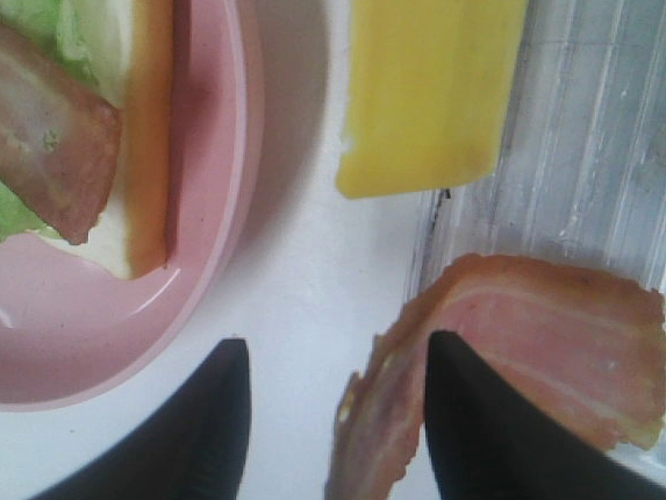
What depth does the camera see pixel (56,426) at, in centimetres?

23.5 centimeters.

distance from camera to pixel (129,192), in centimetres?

16.8 centimeters.

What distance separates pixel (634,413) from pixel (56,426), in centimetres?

20.6 centimeters.

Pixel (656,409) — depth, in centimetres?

15.9 centimeters.

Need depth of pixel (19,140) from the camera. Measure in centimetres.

16.5 centimeters.

